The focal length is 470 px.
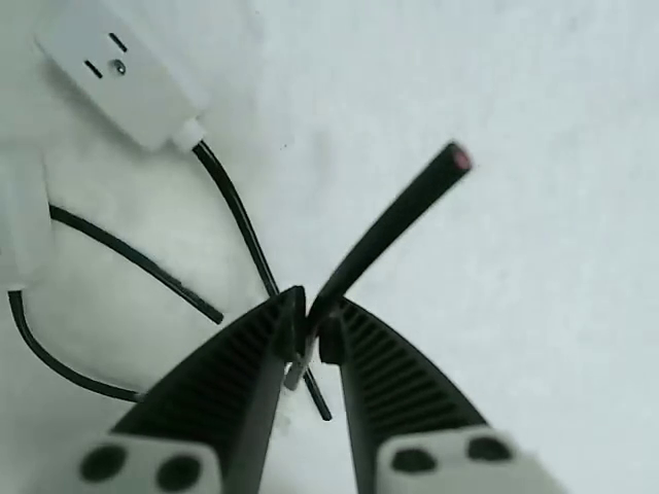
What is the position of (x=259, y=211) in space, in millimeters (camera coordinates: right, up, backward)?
(-25, 11, -182)

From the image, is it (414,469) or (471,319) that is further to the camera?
(471,319)

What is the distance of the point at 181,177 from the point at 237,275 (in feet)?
0.146

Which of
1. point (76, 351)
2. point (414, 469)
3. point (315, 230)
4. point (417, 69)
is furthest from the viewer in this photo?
point (76, 351)

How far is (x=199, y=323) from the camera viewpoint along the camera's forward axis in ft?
0.652

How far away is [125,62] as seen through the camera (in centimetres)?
14.6

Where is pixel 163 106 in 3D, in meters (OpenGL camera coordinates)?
(-0.051, 0.043, -0.151)

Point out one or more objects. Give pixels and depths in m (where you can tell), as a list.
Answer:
- white socket block (122, 64): 0.146 m
- thin black cable (396, 218)
- black lead (241, 219): 0.177 m

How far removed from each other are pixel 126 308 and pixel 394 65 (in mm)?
144

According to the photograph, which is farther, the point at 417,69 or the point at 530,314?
the point at 530,314

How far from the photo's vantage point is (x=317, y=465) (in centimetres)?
22.1

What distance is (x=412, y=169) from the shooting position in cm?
17.5

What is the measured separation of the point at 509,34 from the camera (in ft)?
0.522

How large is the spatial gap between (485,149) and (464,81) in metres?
0.025

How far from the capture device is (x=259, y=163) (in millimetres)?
176

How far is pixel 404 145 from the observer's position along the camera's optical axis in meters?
0.172

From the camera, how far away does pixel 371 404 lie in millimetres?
90

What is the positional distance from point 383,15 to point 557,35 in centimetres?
5.9
